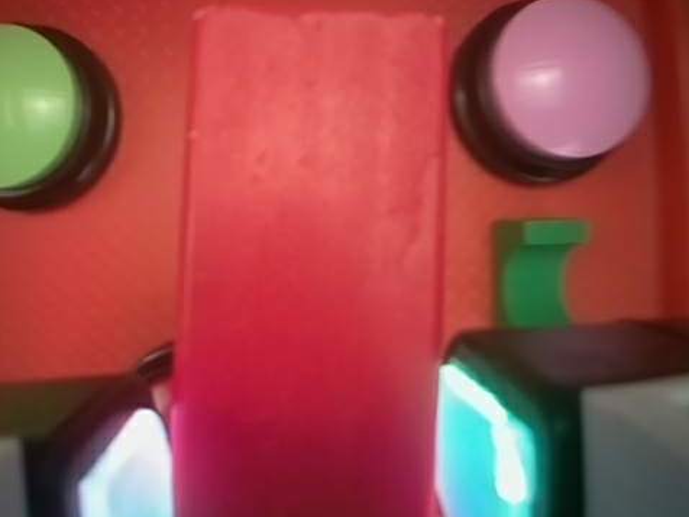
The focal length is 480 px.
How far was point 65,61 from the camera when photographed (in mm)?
185

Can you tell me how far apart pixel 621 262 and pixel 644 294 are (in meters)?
0.022

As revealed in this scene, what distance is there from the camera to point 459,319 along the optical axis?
0.242m

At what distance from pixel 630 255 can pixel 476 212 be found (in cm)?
8.5

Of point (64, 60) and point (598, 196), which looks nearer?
point (64, 60)

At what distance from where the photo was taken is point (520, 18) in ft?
0.675

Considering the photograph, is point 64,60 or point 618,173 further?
point 618,173

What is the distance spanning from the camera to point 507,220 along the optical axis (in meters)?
0.231

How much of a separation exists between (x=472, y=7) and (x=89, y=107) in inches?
7.45

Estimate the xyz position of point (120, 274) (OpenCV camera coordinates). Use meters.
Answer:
(-0.108, 0.008, 0.222)

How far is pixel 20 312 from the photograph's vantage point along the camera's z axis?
0.712ft

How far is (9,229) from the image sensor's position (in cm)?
21.4

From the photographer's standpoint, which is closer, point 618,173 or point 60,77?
point 60,77

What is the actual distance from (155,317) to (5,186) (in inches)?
3.49

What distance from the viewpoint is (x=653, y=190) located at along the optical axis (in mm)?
250

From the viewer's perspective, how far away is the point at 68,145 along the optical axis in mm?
189

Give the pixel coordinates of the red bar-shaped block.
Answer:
(309, 286)

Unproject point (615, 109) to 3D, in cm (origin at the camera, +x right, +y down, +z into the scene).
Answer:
(12.0, -6.5, 21.0)
